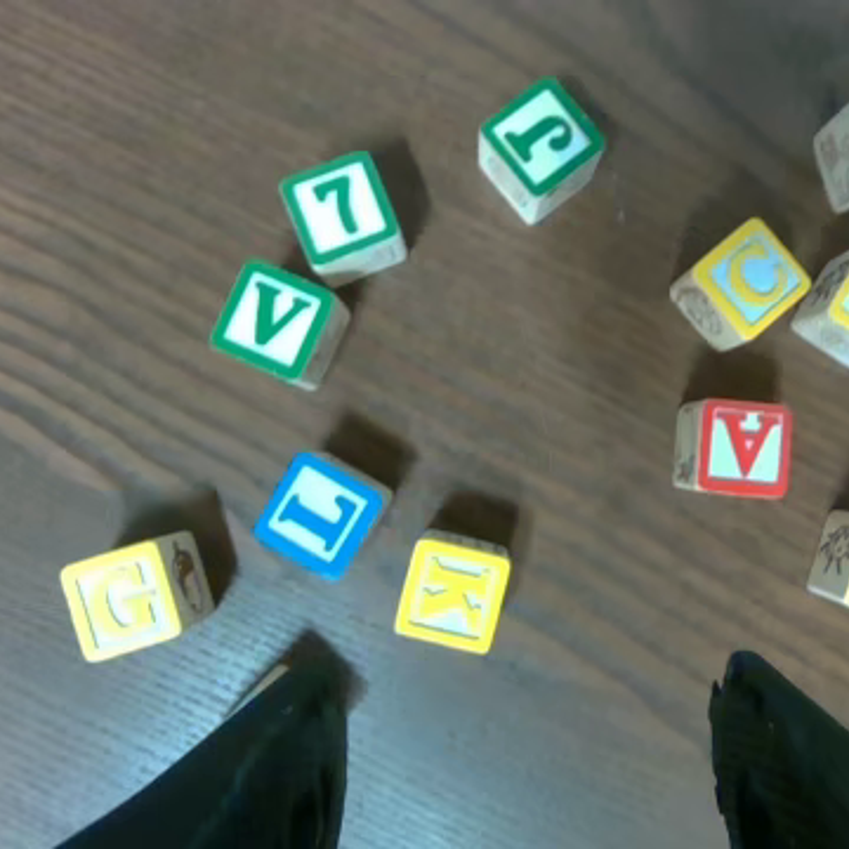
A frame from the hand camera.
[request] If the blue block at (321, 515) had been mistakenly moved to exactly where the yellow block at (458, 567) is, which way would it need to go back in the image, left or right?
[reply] Left.
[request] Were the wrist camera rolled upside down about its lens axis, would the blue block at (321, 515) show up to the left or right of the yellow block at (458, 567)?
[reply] Right.
